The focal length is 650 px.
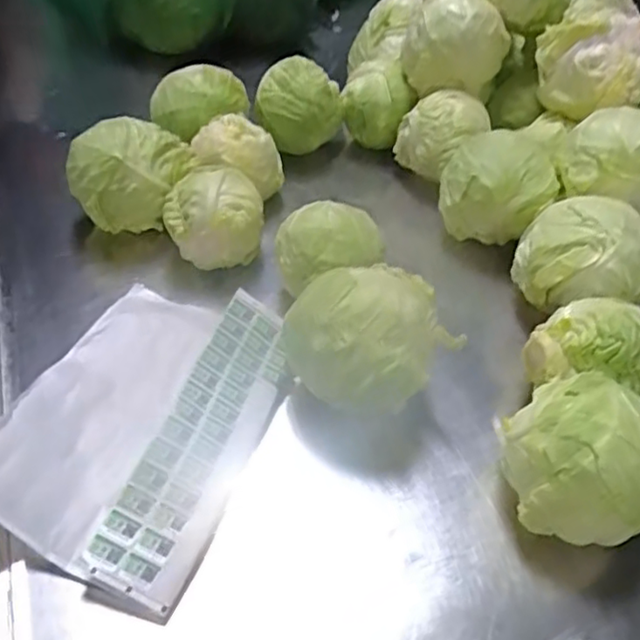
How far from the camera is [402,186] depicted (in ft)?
2.865

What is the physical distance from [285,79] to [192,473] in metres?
0.501

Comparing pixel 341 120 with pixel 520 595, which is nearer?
pixel 520 595

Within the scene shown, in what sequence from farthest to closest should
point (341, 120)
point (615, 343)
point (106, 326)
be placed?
point (341, 120)
point (106, 326)
point (615, 343)

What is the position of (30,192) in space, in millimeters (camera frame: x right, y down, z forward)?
(-414, -183, 919)

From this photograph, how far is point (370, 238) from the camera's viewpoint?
601 mm

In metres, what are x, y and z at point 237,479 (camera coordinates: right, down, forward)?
(-0.066, 0.128, 0.518)

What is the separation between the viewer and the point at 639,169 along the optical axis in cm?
64.4

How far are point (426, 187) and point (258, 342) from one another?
0.388 metres

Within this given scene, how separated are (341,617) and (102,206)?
1.469 ft

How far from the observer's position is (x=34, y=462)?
1.687 feet

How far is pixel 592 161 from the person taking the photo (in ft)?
2.172

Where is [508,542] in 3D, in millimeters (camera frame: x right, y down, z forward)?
(149, 176, 513)

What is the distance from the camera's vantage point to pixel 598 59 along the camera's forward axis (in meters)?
0.708

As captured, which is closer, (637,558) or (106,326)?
(637,558)

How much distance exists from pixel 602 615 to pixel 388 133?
1.934 ft

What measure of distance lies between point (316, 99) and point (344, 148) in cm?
11.8

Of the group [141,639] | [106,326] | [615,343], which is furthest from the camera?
[106,326]

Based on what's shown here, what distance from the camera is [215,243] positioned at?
64.1 centimetres

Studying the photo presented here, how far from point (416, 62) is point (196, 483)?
560 mm

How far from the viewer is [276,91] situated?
2.634ft

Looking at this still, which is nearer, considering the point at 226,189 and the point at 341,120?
the point at 226,189

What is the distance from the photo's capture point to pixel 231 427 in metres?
0.536
